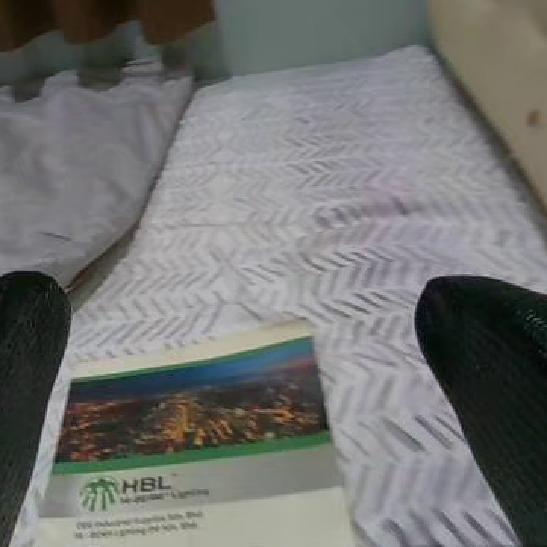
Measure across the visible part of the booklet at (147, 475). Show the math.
Physical size ≈ 20.3 cm
Opposite edges: (44, 496), (331, 438)
Apparent size = √((331 − 44)² + (496 − 438)²) = 293 px
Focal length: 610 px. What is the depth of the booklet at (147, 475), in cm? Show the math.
Distance from the camera = focal length × physical size ÷ apparent size = 610 × 20.3 ÷ 293 = 42.3 cm
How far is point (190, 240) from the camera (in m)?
0.663
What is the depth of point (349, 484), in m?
0.388
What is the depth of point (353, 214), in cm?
63.6
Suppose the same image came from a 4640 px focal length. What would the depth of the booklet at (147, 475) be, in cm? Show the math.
Distance from the camera = focal length × physical size ÷ apparent size = 4640 × 20.3 ÷ 293 = 321.5 cm
